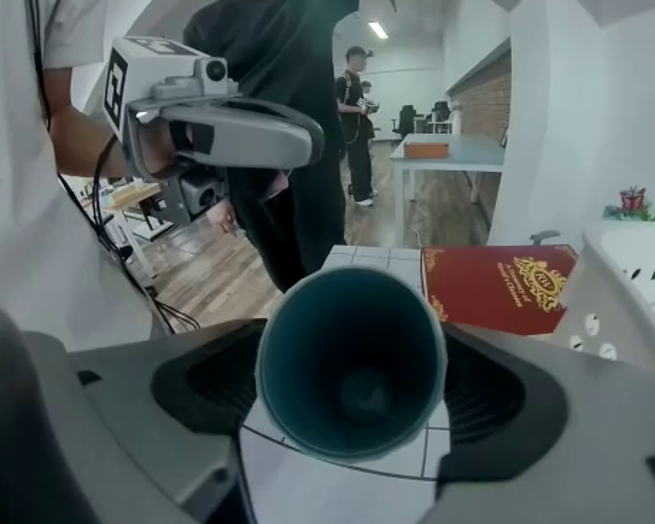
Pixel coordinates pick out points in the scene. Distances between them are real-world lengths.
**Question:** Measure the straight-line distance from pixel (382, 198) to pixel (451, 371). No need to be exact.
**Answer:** about 274cm

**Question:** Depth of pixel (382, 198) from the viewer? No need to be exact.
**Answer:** about 258cm

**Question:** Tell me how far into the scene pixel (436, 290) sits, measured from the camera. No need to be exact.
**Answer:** about 26cm

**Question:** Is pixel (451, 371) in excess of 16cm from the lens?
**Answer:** no

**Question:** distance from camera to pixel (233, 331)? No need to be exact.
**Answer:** about 8cm

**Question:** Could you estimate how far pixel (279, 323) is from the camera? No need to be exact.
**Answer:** about 9cm

